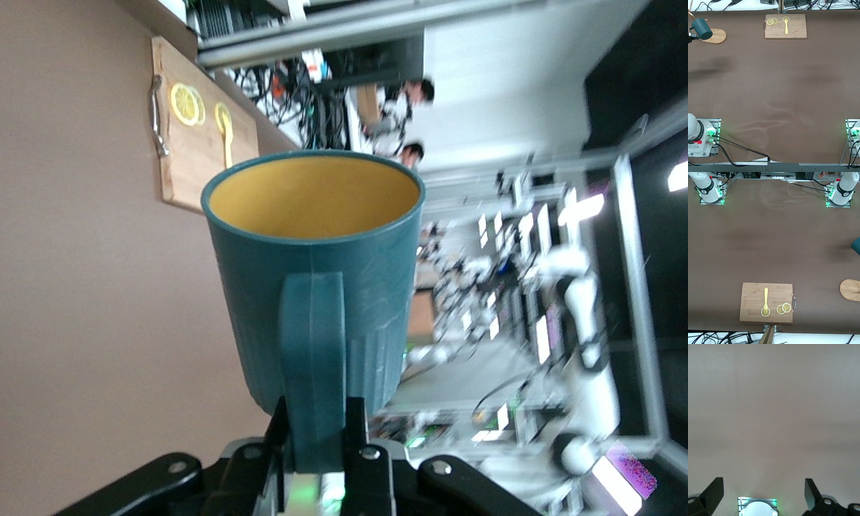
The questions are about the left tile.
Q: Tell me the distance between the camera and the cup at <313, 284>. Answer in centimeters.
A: About 12.1 centimeters.
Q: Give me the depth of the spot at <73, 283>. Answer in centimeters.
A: About 41.6 centimeters.
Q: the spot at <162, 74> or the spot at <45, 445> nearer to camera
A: The spot at <45, 445>.
